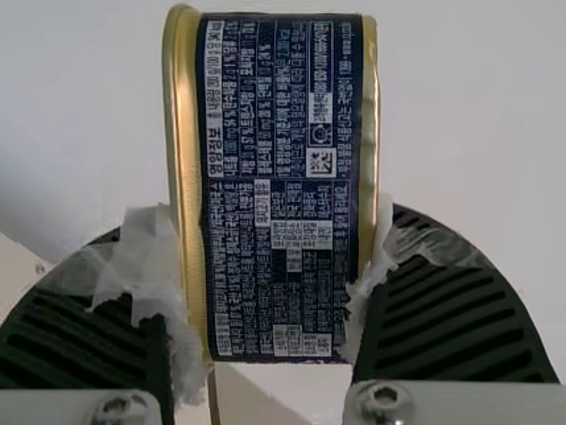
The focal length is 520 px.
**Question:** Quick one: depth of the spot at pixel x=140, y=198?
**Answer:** 68.0 centimeters

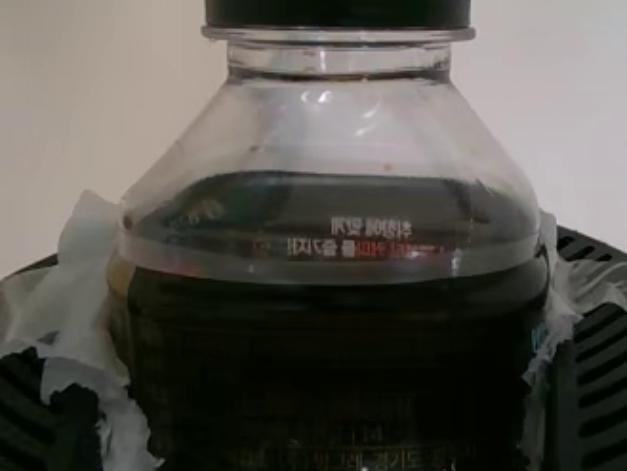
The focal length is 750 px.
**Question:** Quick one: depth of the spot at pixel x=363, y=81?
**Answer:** 9.9 centimeters

